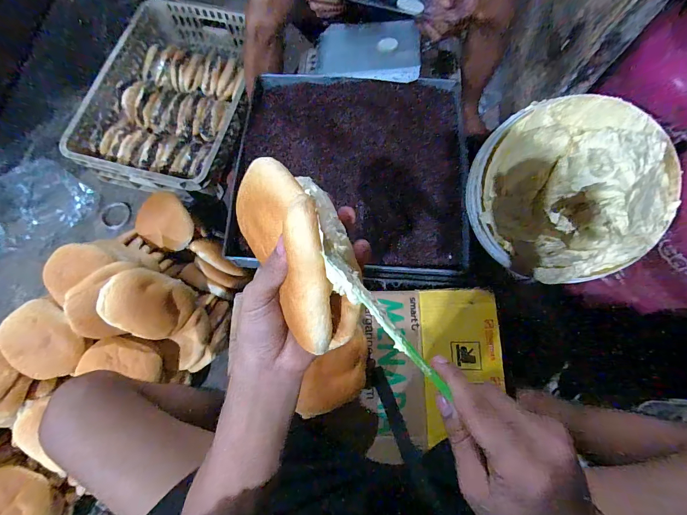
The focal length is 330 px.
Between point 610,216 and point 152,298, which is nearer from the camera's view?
point 610,216

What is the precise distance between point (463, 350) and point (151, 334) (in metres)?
0.64

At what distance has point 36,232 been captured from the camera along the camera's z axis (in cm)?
101.2

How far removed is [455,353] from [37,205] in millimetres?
1300

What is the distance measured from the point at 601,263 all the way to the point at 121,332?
95.0 centimetres

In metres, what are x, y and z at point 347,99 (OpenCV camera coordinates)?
(0.008, -0.354, 0.735)

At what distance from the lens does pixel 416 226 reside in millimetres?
656

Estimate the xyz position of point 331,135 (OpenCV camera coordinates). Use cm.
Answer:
(-2.6, -25.8, 69.5)

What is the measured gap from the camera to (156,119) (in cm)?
104.3

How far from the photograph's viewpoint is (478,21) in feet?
2.65

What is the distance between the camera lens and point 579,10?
26.88 inches

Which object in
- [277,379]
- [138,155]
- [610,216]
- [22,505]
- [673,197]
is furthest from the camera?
[138,155]

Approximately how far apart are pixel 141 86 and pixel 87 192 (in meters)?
0.38

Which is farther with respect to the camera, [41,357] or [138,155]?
[138,155]

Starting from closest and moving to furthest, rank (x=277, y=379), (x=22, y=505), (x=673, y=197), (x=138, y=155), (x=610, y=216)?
(x=277, y=379) < (x=610, y=216) < (x=673, y=197) < (x=22, y=505) < (x=138, y=155)

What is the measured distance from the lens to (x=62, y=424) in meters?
0.40

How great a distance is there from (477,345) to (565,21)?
2.435 ft

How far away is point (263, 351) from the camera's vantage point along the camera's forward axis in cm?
23.5

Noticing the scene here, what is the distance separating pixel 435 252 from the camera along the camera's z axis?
2.136 ft

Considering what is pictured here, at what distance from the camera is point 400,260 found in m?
0.65

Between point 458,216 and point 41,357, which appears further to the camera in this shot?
point 41,357

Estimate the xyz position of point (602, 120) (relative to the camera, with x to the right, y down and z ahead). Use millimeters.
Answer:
(452, -240, 571)

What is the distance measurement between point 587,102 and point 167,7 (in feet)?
4.29
